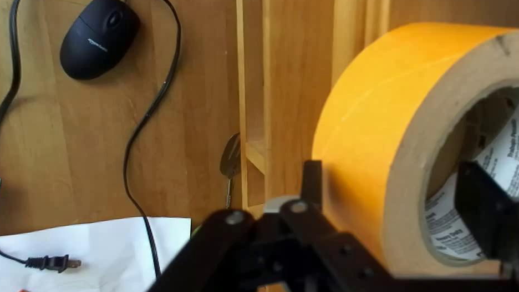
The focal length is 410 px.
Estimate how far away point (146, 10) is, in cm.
50.7
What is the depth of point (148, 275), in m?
0.605
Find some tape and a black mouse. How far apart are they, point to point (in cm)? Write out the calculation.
Tape: pixel (456, 92), depth ≈ 13.4 cm
Black mouse: pixel (103, 30), depth ≈ 46.5 cm
Difference in the image plane ≈ 30.8 cm
Depth difference = 46.5 − 13.4 = 33.1 cm
Straight-line distance = √(difference in the image plane² + depth difference²) = √(30.8² + 33.1²) = 45.2 cm
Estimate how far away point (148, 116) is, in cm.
54.4
